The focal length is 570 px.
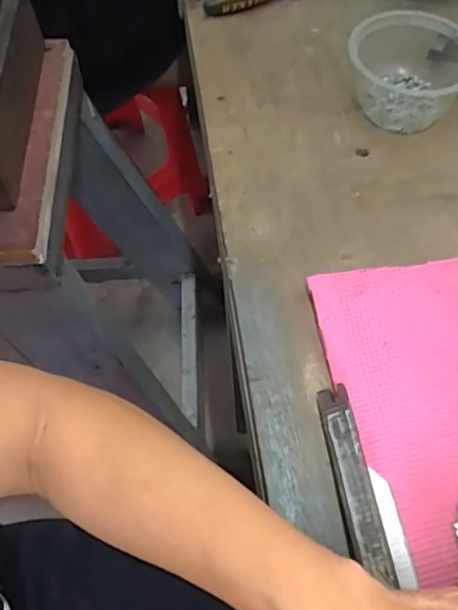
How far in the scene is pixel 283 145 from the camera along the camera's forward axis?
0.52 meters

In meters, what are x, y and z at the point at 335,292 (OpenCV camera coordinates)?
(0.081, -0.010, 0.430)

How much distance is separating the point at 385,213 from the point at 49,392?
305 mm

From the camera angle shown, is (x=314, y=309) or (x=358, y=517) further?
(x=314, y=309)

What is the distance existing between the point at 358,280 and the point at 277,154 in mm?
154

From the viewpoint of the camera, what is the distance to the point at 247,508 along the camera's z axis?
0.30 m

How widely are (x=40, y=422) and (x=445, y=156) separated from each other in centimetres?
40.3

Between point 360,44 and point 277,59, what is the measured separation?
94 mm

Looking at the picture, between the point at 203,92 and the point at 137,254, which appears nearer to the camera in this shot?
the point at 203,92

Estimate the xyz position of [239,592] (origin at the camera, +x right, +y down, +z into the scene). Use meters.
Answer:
(0.005, 0.139, 0.280)

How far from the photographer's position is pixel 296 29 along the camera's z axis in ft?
1.97

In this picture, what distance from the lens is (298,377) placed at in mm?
410

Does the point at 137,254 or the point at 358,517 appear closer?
the point at 358,517

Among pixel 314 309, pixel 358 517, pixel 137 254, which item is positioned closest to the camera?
pixel 358 517

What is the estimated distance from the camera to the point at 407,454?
14.52 inches

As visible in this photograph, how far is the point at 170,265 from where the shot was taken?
1095 millimetres

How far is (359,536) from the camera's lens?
0.34m

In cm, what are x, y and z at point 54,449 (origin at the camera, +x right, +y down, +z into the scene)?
(-9.3, 7.7, 31.5)

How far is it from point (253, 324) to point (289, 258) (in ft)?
0.22

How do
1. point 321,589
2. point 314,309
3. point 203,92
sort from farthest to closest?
point 203,92, point 314,309, point 321,589

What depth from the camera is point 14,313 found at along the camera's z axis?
1.952 feet

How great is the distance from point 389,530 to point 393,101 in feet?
1.27

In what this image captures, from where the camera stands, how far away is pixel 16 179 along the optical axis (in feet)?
1.78
